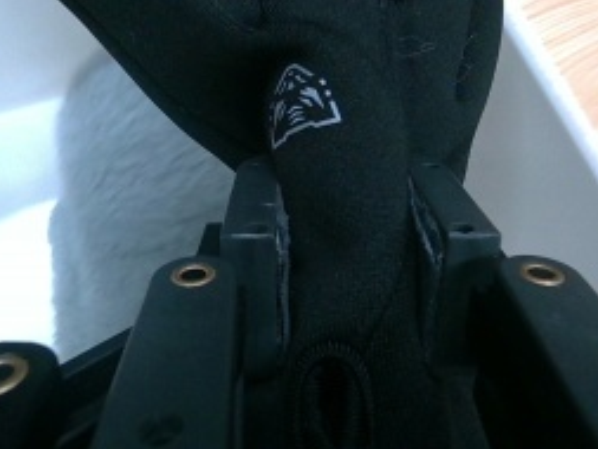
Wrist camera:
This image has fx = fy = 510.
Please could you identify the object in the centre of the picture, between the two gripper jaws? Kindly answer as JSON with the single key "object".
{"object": "black glove"}
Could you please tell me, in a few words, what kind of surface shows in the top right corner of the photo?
A light wood-grain surface
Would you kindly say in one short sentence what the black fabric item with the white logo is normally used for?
It is worn to keep a hand warm and protected.
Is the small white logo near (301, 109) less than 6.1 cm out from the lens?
No.
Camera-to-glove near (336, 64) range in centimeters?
10 cm or so.
